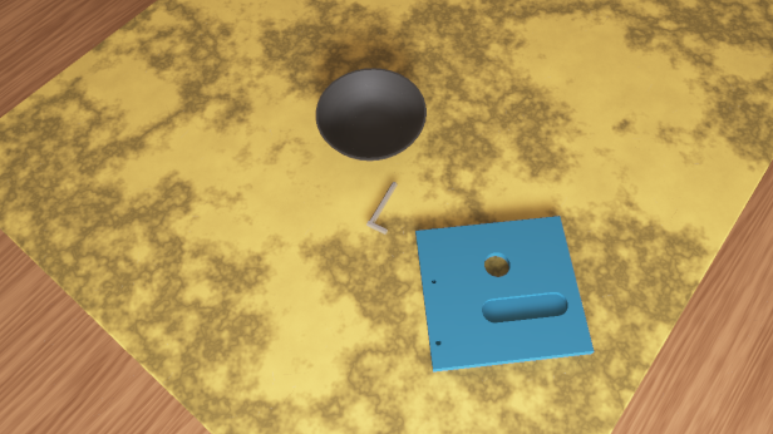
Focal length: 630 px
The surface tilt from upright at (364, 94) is 47 degrees.
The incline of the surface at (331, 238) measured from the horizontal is 0 degrees.
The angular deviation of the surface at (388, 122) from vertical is 89 degrees.
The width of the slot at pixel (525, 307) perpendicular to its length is 28 mm.
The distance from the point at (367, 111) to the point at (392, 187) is 126 mm.
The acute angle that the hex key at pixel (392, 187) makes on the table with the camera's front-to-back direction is 33 degrees.
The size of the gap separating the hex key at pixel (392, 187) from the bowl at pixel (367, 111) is 31 mm.
